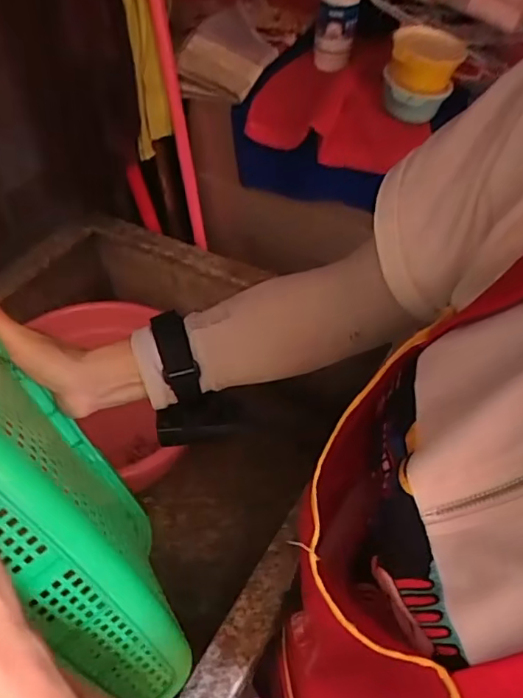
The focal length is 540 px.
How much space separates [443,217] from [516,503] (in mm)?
157

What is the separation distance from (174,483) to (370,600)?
59.1 centimetres

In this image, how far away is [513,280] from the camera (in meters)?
0.24

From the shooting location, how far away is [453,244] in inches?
11.68

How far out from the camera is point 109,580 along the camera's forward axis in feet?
1.00

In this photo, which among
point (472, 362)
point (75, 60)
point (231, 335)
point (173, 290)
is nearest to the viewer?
point (472, 362)

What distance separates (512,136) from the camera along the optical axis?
0.26m

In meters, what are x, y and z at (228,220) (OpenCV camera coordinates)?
(-0.055, -0.195, 0.914)

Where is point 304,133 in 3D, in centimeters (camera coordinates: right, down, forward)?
(5.4, -26.9, 76.8)

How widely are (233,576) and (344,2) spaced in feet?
2.62

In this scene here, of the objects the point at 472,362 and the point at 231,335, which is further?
the point at 231,335

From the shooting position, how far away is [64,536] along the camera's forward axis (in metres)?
0.28

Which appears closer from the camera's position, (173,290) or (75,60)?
(75,60)

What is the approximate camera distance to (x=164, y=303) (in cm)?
99.6

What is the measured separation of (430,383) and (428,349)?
2.0 cm

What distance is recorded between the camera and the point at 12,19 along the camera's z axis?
0.70m

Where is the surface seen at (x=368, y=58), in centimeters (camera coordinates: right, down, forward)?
(16.0, -42.8, 92.4)

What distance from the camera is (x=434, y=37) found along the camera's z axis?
741 mm

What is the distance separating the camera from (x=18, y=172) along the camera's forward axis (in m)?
0.81

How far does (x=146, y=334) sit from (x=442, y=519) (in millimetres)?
273

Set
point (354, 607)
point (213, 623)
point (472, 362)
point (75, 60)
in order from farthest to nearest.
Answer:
point (75, 60), point (213, 623), point (354, 607), point (472, 362)

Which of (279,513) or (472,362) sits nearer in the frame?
(472,362)

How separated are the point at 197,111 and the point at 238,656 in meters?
0.72
